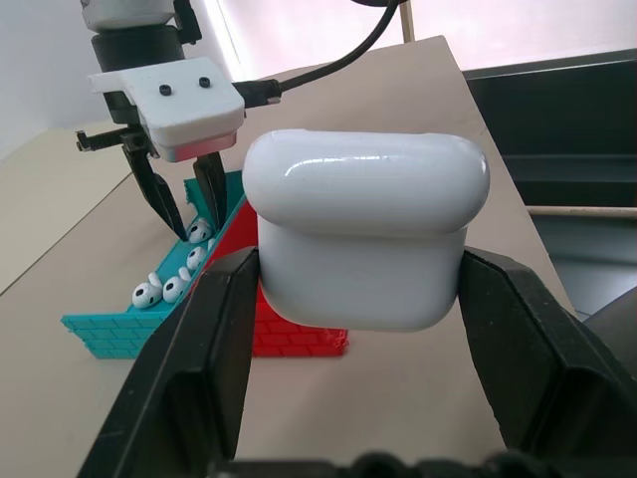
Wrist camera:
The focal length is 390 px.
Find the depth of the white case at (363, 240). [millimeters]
Roughly 89 millimetres
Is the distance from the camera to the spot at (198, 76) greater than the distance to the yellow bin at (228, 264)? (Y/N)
I'd need a view that shows the yellow bin, and this one doesn't.
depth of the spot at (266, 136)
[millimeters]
Roughly 83 millimetres
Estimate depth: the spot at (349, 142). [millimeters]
Roughly 80 millimetres
